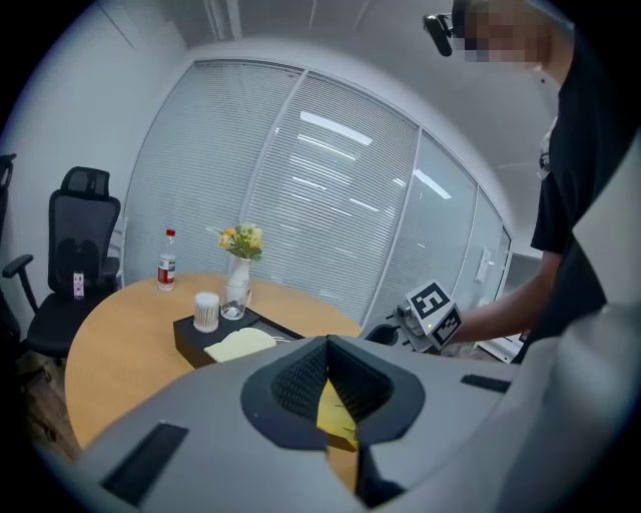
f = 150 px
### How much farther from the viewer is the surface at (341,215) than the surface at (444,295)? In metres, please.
The gap is 0.827 m.

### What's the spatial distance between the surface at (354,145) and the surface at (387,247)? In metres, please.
roughly 0.814 m

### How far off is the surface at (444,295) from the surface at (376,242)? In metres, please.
Close to 0.959 m.

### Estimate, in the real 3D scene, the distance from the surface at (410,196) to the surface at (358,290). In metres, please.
The distance is about 0.879 m.

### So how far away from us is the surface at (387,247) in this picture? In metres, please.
I'd estimate 1.132 m.

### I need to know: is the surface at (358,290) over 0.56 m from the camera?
Yep.

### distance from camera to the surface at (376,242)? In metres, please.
Roughly 1.105 m from the viewpoint.

